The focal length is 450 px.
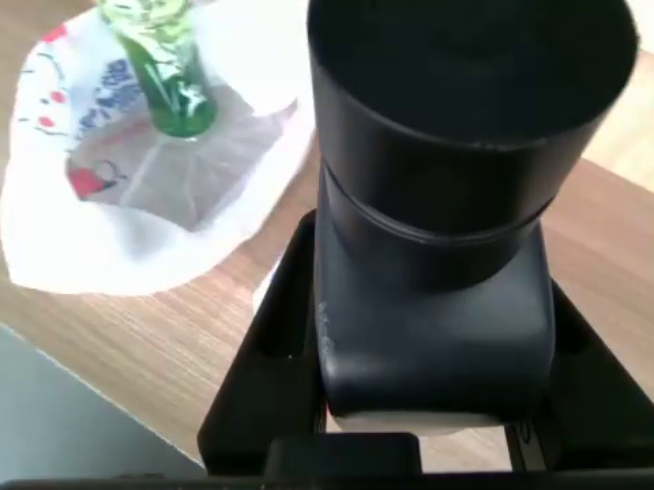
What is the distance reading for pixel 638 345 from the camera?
15.96 inches

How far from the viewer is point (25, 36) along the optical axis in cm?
52.5

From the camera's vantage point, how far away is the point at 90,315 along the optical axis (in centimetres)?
39.4

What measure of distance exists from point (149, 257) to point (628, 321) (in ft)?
1.474

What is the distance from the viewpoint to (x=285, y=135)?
0.460 m

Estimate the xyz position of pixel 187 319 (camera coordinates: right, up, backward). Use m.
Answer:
(-0.120, -0.065, -0.396)

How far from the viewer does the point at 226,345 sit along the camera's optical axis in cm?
38.8

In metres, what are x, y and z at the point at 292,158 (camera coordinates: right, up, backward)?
(-0.034, 0.088, -0.457)

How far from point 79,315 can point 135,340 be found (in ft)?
0.177

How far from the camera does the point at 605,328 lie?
0.410m

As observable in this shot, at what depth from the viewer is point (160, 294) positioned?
40.4 cm

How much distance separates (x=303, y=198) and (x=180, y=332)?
0.169 metres

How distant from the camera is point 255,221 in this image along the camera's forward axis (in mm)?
432

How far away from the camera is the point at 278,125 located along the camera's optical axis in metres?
0.472

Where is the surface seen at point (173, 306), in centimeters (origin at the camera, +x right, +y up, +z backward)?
(-13.3, -5.4, -40.0)

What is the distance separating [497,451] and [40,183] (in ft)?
1.421

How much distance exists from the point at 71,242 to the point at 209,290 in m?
0.114
